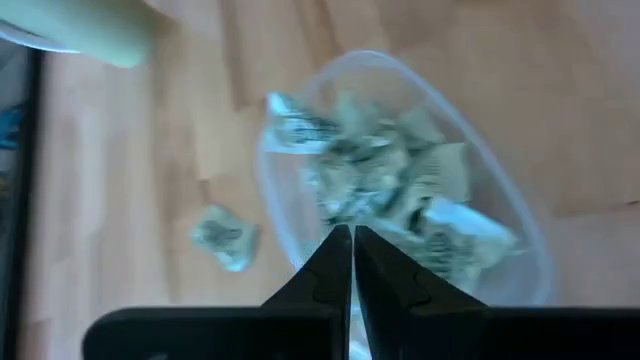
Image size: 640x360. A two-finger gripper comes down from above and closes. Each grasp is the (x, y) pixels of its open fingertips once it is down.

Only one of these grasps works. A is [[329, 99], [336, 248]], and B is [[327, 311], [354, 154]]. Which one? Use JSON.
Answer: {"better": "A", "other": "finger_hits_object"}

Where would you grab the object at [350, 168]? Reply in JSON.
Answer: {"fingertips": [[343, 244], [399, 96]]}

